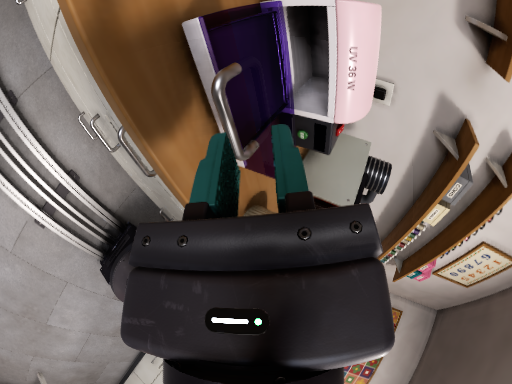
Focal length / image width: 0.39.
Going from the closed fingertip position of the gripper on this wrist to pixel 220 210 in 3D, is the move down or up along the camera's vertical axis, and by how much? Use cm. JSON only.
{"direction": "down", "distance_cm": 3.5}

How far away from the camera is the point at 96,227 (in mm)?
747

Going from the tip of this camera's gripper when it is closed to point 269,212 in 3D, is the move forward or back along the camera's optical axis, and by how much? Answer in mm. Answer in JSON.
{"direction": "forward", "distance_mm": 228}

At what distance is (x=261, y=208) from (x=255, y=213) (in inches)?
0.79

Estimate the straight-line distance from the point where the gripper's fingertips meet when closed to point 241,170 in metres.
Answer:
0.169

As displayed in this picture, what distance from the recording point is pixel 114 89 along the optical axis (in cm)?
10.7

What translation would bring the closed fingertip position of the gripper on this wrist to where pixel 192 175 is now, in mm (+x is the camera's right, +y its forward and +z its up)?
(-69, 85, -8)

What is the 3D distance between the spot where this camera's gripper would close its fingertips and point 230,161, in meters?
0.019

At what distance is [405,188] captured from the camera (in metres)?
0.714

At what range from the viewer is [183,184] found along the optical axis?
0.207 meters

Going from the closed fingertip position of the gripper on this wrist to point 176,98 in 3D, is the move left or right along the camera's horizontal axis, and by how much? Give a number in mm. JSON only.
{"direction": "left", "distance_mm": 71}

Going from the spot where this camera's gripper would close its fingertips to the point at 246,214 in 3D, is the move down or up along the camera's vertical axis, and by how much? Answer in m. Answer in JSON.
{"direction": "down", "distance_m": 0.066}

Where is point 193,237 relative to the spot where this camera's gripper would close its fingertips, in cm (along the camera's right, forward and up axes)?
(-2.1, -6.0, -4.3)

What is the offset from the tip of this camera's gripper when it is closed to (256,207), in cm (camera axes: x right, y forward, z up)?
(0.2, 23.8, -5.5)

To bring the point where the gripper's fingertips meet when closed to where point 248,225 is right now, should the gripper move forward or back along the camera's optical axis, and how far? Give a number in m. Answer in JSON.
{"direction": "back", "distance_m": 0.061}

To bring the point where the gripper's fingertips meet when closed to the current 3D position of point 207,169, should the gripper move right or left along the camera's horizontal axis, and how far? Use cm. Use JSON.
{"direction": "left", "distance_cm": 2.3}

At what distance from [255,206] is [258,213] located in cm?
2.3

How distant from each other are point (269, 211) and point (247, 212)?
1.60 inches

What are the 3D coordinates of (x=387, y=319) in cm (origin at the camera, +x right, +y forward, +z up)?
(3.8, 4.0, -3.6)

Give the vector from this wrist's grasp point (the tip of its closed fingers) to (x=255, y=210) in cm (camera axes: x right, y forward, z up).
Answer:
(0.0, 22.7, -6.0)
